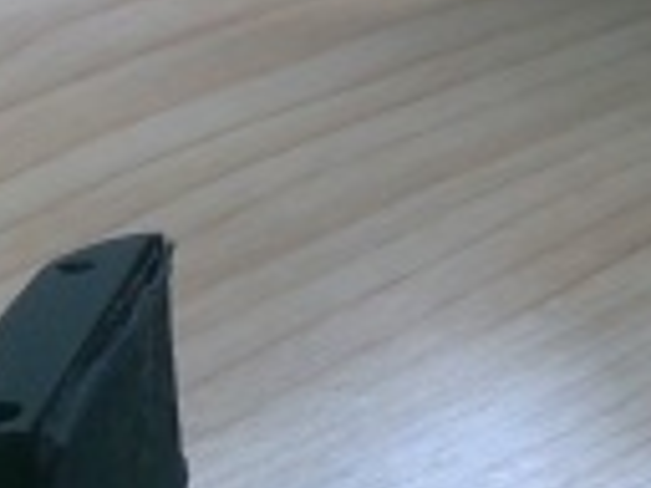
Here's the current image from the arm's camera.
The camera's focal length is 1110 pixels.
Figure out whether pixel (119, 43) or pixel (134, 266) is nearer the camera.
pixel (134, 266)

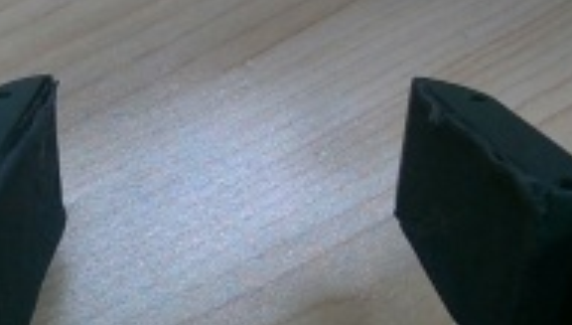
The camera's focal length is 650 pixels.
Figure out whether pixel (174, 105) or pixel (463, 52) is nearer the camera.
pixel (174, 105)

